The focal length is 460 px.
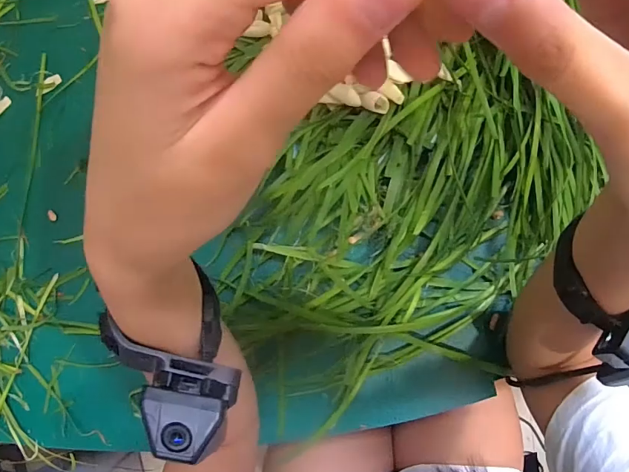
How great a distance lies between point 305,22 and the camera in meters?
0.08

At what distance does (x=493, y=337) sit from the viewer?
349 mm

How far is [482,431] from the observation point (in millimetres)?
489

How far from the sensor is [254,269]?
36.5 centimetres

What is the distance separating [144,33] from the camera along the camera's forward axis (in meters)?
0.08
